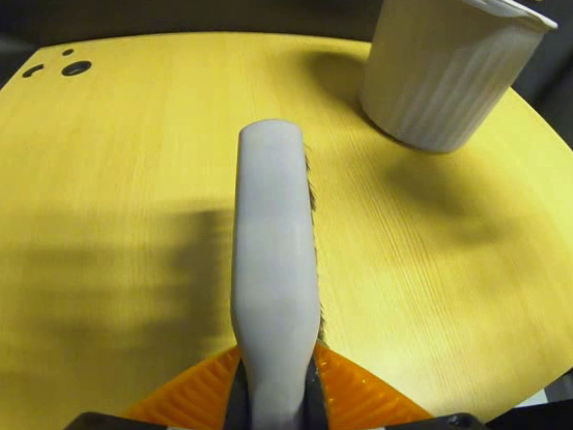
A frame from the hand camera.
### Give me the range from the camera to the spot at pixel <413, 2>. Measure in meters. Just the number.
0.267

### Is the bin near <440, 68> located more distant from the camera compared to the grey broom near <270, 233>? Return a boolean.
True

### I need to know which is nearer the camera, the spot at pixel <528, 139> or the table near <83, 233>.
table near <83, 233>

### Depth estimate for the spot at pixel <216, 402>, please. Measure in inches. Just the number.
3.8

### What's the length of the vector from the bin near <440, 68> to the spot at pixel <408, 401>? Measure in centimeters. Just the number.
35.9

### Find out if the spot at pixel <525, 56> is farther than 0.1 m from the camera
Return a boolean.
True

